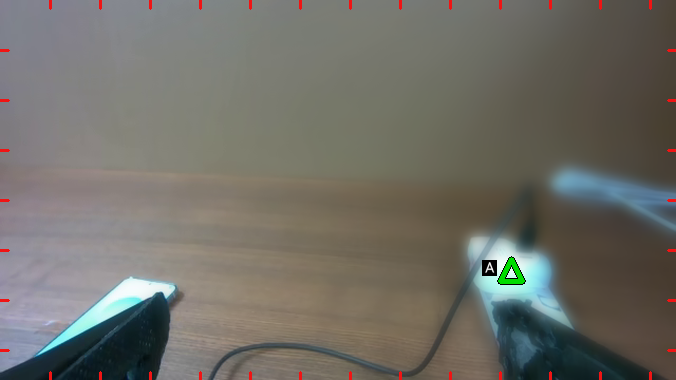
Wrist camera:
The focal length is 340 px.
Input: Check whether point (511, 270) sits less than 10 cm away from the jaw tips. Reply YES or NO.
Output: NO
